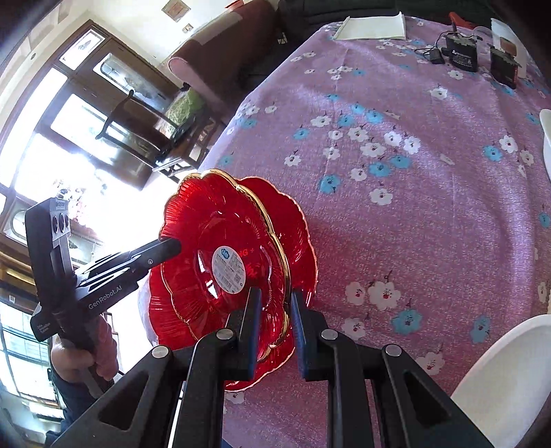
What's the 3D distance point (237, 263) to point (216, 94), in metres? ~1.286 metres
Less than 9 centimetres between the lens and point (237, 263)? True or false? false
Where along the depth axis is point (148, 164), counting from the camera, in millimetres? I'd estimate 1216 millimetres.
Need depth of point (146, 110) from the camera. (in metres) Looks like 1.119 metres.
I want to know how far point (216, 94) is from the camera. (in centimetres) Estimated at 104.1 centimetres.
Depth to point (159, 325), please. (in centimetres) That's 18.2 centimetres.
